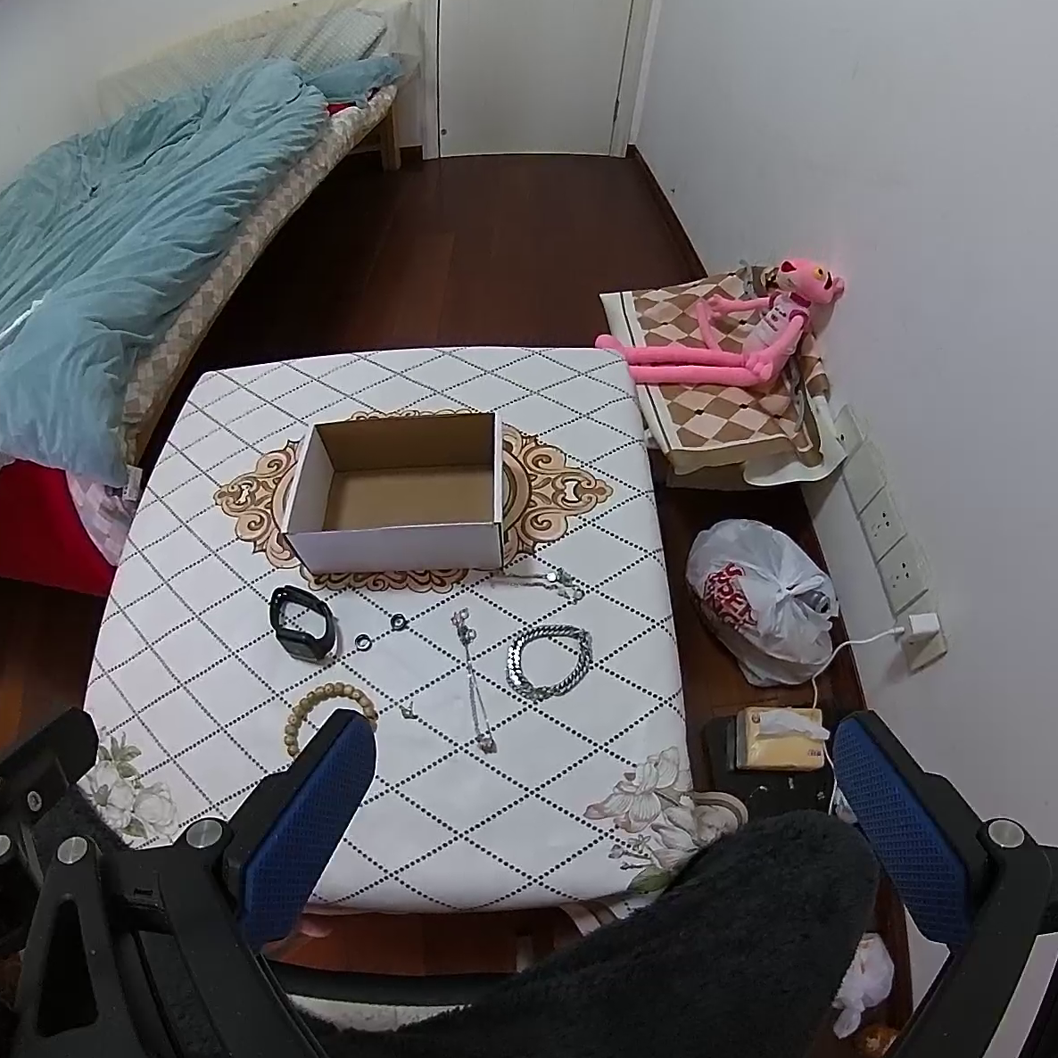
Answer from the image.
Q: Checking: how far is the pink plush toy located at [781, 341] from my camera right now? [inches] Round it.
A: Looks like 33 in.
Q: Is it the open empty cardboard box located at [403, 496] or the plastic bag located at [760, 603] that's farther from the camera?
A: The plastic bag is more distant.
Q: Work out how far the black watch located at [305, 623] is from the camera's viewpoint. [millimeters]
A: That's 422 mm.
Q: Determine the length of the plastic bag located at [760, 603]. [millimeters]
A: 315 mm end to end.
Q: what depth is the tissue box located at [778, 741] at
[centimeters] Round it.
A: Close to 77 cm.
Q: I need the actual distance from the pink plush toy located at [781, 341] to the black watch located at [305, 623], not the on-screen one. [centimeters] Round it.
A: Just about 80 cm.
